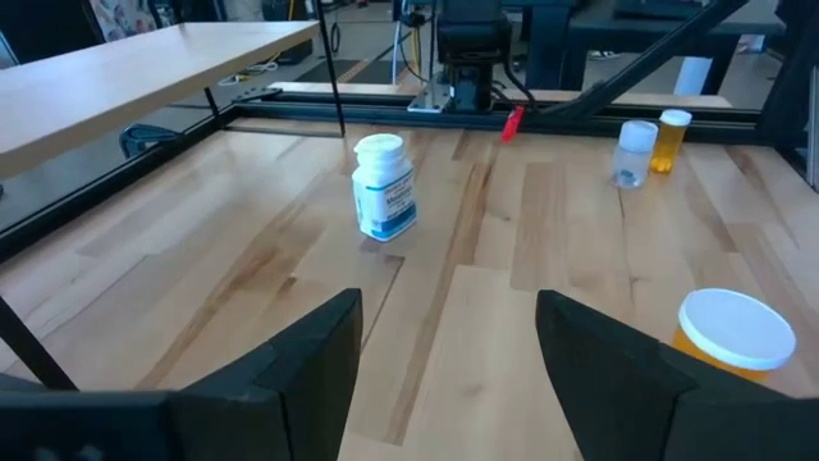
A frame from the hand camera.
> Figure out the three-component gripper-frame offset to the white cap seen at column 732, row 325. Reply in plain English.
My fingers reach the white cap seen at column 732, row 325 once I move 14.1 centimetres to the right, 5.2 centimetres down and 7.2 centimetres forward.
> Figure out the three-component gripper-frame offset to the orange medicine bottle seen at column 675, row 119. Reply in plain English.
My fingers reach the orange medicine bottle seen at column 675, row 119 once I move 25.0 centimetres to the right, 2.3 centimetres up and 32.9 centimetres forward.
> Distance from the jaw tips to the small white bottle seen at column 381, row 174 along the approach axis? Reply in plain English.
The gripper's remaining advance to be level with the small white bottle seen at column 381, row 174 is 23.7 centimetres.
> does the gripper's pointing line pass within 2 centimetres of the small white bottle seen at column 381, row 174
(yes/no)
no
